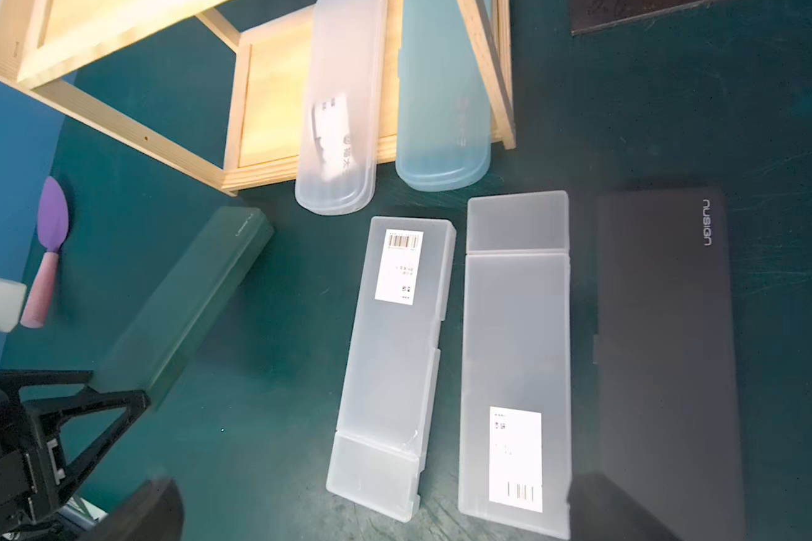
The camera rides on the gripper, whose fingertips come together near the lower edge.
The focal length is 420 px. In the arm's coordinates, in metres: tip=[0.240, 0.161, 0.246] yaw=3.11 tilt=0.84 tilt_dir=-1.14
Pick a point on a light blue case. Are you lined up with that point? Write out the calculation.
Light blue case: at (444, 65)
Going straight down, the gripper lands at: (507, 441)
Gap right in the image: about -0.026 m
Gap up in the image: about 0.270 m
Image right, in the arm's axes = (cos(yaw), sin(yaw)) = (cos(3.11), sin(3.11)) = (-1.000, 0.032)
Image up, in the arm's axes = (-sin(yaw), cos(yaw)) = (-0.032, -1.000)
Move = gap right * image right + gap up * image up = -0.026 * (-1.000, 0.032) + 0.270 * (-0.032, -1.000) = (0.017, -0.271) m
New position = tip + move = (0.240, 0.161) + (0.017, -0.271) = (0.257, -0.110) m
Distance to move = sqrt(0.017^2 + (-0.271)^2) = 0.272 m
Lined up (within 0.02 m)? 0.272 >= 0.02, so no
